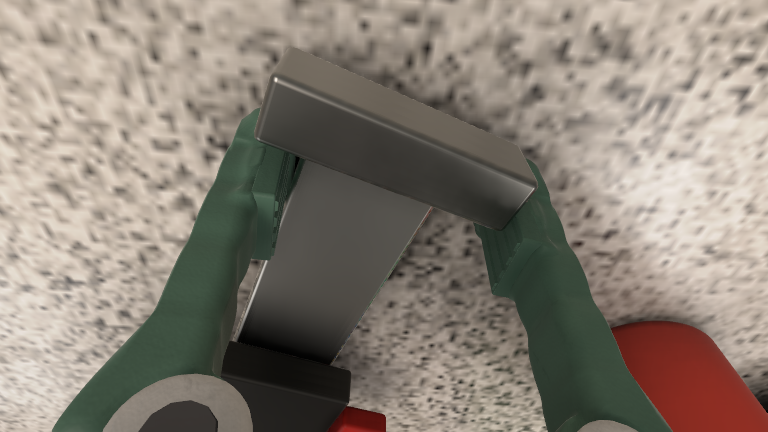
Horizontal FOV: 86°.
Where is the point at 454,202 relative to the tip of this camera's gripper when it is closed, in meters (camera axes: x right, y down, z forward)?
(0.016, 0.010, -0.028)

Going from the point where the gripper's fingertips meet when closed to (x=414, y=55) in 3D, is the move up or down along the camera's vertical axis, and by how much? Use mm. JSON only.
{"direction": "up", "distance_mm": 31}

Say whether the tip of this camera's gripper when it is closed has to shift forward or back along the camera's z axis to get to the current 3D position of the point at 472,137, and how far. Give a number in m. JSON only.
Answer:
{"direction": "back", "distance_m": 0.027}

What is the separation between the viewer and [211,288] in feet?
0.241

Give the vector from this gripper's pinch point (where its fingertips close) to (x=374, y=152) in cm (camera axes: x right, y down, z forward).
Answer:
(-0.5, -0.2, -3.7)

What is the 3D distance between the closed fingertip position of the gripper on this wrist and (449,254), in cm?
4.6

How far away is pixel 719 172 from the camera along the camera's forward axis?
0.139 metres

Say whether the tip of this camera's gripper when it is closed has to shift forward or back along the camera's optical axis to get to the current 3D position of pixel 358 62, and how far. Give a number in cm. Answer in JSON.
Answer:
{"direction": "back", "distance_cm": 1.8}

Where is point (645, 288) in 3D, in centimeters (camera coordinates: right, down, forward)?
(11.0, 3.0, 17.4)

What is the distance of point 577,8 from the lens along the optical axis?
0.109m

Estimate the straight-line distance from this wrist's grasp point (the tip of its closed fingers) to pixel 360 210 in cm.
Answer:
1.6

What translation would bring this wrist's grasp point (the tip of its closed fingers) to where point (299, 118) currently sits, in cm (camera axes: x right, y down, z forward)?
(-2.1, -0.8, -4.2)

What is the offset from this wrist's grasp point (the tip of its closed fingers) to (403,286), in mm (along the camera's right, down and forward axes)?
(6, 43, 38)

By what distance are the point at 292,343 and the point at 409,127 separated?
119 mm

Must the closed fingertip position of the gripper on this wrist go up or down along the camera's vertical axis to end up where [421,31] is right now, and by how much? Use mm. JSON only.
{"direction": "up", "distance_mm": 36}

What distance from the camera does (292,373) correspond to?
0.556ft

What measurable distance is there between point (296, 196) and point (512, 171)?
0.066m

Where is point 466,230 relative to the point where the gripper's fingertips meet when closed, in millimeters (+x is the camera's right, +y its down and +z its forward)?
(28, 19, 20)

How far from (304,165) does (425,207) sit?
0.040m

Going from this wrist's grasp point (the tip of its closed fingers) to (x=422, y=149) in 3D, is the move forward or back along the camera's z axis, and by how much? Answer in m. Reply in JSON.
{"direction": "back", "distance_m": 0.037}
